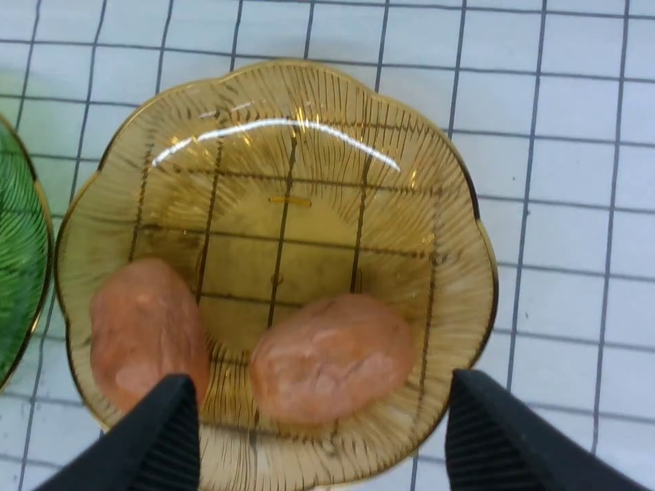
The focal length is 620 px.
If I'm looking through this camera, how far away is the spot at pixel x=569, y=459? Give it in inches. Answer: 3.3 in
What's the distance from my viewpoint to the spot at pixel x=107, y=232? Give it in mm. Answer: 378 mm
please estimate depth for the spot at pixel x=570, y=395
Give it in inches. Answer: 14.1 in
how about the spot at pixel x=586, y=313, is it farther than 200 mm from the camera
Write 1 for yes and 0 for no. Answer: 1
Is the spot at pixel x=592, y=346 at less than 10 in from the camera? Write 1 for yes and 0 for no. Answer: 0
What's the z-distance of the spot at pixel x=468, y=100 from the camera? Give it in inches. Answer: 15.3 in
